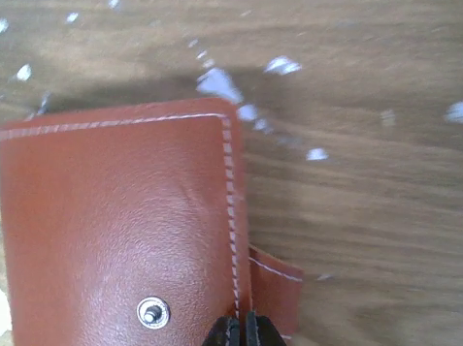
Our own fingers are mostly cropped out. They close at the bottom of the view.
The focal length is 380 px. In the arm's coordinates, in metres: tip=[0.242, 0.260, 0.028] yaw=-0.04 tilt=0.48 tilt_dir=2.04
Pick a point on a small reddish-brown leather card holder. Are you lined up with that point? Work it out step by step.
Small reddish-brown leather card holder: pixel (124, 199)
Where the gripper would land: (243, 338)
Error right in the image ≈ -0.028 m
Error up in the image ≈ 0.036 m
Image right, in the arm's axes = (cos(yaw), sin(yaw)) = (cos(-0.04), sin(-0.04)) = (0.999, -0.040)
Image up, in the arm's axes = (-sin(yaw), cos(yaw)) = (0.040, 0.999)
Move = error right · image right + error up · image up = -0.028 · (0.999, -0.040) + 0.036 · (0.040, 0.999) = (-0.027, 0.037) m
Goal = tip + move = (0.242, 0.260) + (-0.027, 0.037) = (0.215, 0.297) m
Length of the move = √((-0.027)² + 0.037²) = 0.046 m
Lined up (within 0.02 m)? 0.046 ≥ 0.02, so no
